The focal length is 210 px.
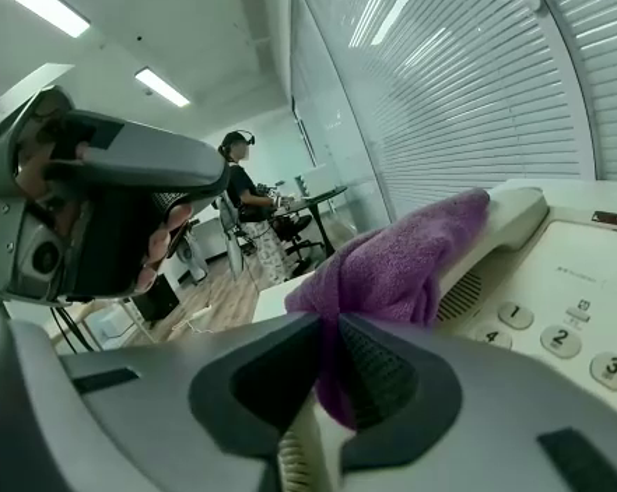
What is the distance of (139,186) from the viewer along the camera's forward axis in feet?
0.28

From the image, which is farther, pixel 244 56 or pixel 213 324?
pixel 244 56

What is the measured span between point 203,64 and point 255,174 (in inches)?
90.48

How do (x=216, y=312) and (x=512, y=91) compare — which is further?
(x=216, y=312)

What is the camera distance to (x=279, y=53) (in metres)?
2.46

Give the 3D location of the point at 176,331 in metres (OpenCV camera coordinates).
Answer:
(-1.533, 1.047, 2.290)

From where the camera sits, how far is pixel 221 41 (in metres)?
2.24

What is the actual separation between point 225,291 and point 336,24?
118.19 inches

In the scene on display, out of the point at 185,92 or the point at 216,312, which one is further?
the point at 185,92

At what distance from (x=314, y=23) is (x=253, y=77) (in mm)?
3537

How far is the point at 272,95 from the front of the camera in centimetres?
367.9

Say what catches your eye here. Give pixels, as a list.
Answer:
- handset (512, 218)
- keypad (560, 340)
- purple cloth (407, 253)

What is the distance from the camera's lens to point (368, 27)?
1.772ft

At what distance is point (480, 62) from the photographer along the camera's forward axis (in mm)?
271

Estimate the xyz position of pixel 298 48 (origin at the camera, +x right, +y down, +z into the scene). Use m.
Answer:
(-0.139, -1.866, 1.483)

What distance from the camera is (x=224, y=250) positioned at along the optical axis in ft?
15.26

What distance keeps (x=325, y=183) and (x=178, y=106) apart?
404.7 cm

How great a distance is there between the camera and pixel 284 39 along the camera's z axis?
5.433 feet
